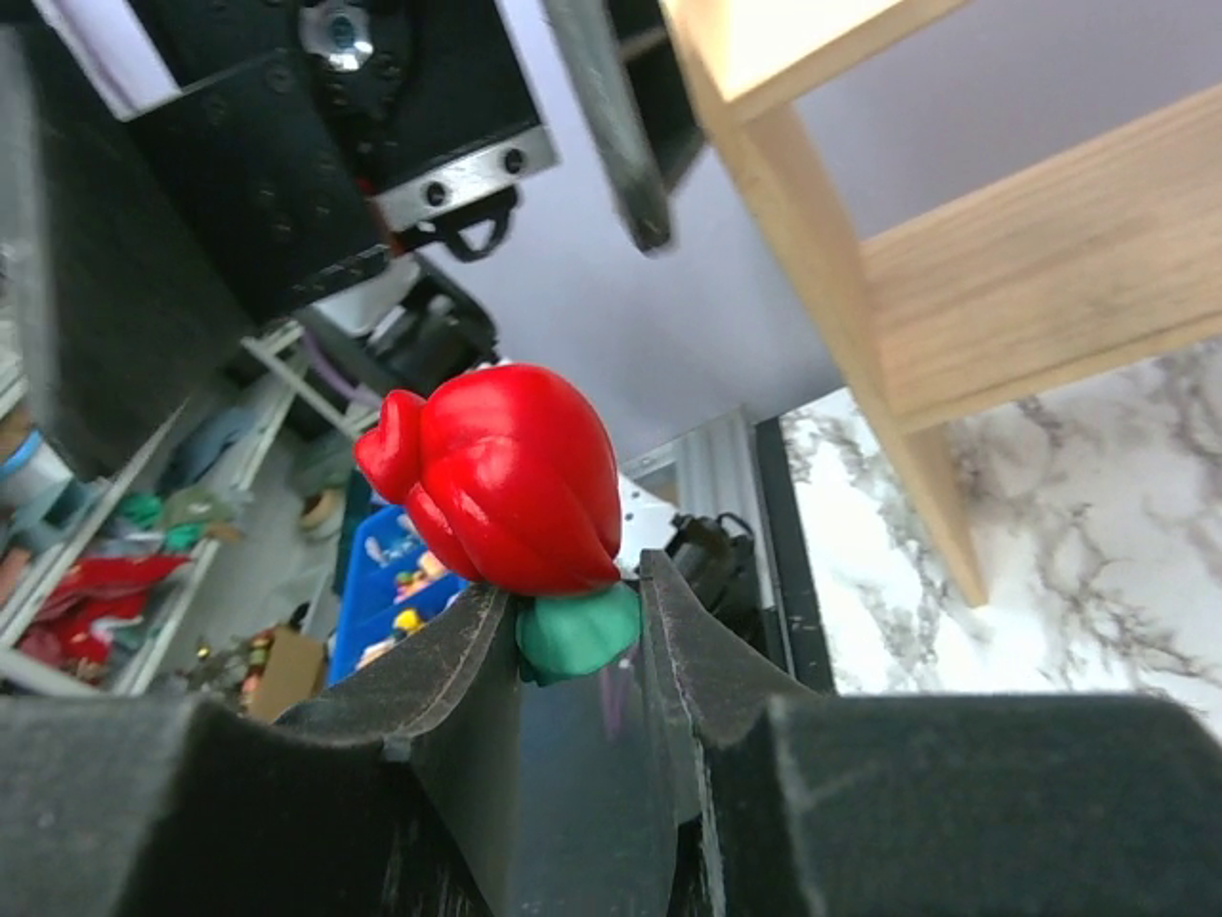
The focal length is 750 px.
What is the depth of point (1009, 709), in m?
0.034
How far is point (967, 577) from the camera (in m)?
0.545
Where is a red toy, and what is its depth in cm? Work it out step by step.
Location: (499, 467)
Edge pixels: (464, 374), (519, 593)
Apparent span = √((519 − 464)² + (593 − 374)²) = 226 px
Actual span ≈ 3.3 cm
Distance from the camera = focal length × actual span / apparent span = 750 × 3.3 / 226 = 11.0 cm
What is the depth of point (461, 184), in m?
0.175
